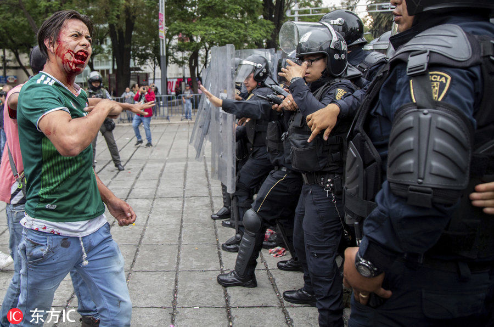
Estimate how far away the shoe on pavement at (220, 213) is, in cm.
579.7
